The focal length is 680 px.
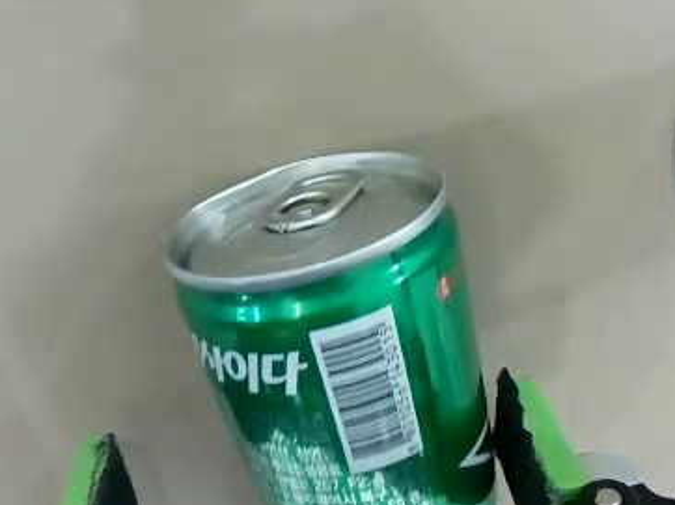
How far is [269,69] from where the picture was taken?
0.445ft

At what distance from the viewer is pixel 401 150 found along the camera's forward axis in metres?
0.15

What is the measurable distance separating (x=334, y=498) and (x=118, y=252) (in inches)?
2.73

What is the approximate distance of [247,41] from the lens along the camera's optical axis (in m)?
0.13

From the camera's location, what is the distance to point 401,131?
14.7 cm

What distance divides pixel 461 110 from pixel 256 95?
0.152 feet

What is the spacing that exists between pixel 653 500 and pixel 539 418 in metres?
0.03

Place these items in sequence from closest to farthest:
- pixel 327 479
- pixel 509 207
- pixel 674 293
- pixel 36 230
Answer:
pixel 327 479, pixel 36 230, pixel 509 207, pixel 674 293

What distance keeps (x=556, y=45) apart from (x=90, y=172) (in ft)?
0.36

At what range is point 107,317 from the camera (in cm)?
14.6

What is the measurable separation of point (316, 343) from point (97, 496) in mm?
50

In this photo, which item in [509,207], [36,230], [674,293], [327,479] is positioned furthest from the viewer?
[674,293]

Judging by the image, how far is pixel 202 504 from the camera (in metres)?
0.17

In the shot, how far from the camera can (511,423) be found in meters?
0.13

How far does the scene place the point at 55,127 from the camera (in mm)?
129

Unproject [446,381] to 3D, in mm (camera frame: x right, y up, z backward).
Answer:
(19, -22, -115)

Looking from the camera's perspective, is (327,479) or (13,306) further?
(13,306)

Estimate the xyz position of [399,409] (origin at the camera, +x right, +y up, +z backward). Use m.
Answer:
(0.011, -0.026, -0.111)

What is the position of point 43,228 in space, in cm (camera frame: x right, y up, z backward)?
(-6.3, 0.5, -13.6)

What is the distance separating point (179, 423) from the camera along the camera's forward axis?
6.33 inches

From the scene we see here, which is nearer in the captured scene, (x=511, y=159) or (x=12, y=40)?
(x=12, y=40)

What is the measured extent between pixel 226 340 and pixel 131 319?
0.05 meters

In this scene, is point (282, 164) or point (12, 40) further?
point (282, 164)
